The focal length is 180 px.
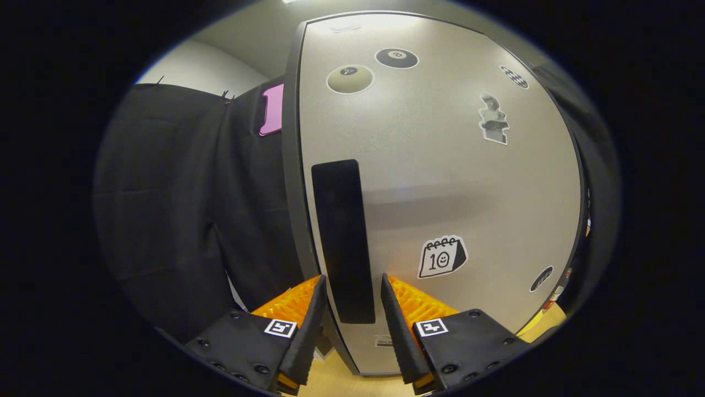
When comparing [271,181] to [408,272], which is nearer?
[408,272]

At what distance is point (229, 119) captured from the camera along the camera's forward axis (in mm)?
582

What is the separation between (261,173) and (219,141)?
1.060 ft

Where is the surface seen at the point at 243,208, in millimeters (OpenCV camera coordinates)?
(-433, 11, 592)

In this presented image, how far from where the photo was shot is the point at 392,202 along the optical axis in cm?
14.7

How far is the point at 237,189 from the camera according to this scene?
591 mm

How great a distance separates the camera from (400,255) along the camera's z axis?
151 millimetres

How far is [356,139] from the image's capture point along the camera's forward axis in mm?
146

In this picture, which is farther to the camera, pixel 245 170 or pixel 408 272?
pixel 245 170

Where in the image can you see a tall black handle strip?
[341,220]

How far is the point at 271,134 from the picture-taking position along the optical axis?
58.1cm

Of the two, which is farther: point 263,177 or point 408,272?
point 263,177

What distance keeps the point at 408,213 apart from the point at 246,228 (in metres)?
0.654

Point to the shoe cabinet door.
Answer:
(440, 182)

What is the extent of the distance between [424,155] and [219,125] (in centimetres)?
91.1

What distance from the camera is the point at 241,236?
59.6 cm

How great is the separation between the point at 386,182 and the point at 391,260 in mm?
78

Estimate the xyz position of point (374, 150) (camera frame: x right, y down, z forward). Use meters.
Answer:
(0.014, -0.053, 0.145)

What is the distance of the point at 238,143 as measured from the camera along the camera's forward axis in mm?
584

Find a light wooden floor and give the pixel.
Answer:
[335, 381]
